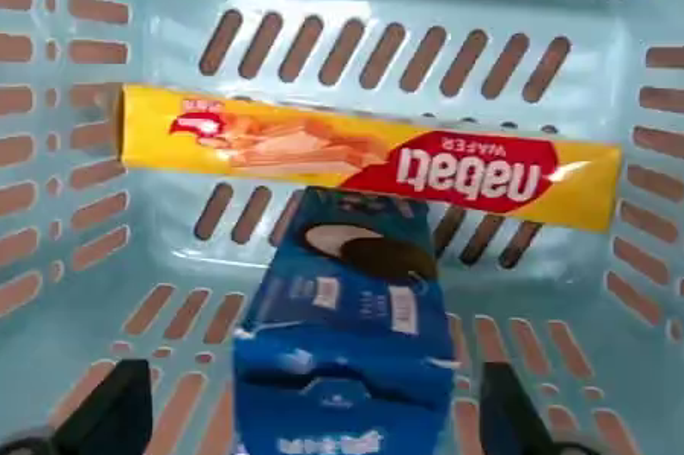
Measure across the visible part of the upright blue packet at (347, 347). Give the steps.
Real size ~ 6.0 cm
Edges: (235, 331), (455, 364)
Size in the image = sqrt((455 - 235)**2 + (364 - 331)**2) = 222 px
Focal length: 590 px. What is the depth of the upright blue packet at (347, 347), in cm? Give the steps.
Depth = focal length * real size / size in the image = 590 * 6.0 / 222 = 15.9 cm
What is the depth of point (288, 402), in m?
0.163
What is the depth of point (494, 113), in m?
0.317
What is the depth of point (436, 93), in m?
0.317
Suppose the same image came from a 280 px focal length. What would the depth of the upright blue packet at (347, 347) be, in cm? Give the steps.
Depth = focal length * real size / size in the image = 280 * 6.0 / 222 = 7.6 cm
